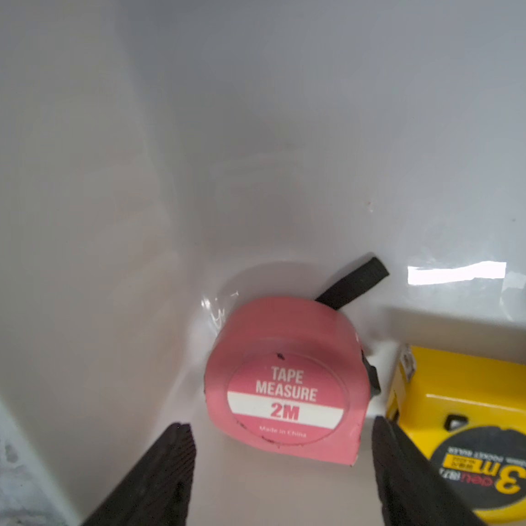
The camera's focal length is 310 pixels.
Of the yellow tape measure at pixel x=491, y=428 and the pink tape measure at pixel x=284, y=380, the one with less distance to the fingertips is the pink tape measure.
